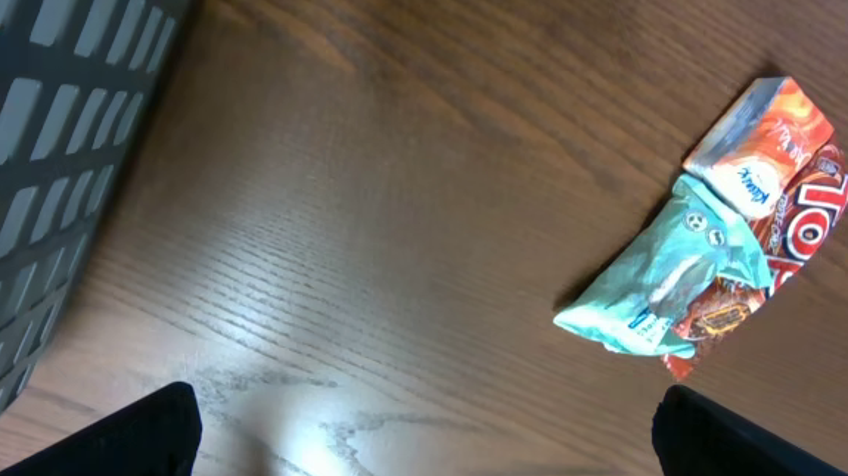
gripper tip distance to the teal packet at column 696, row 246	0.249 metres
offset to the orange wrapper at column 760, row 145, gripper frame	right by 0.198 metres, up by 0.001 metres, forward by 0.206 metres
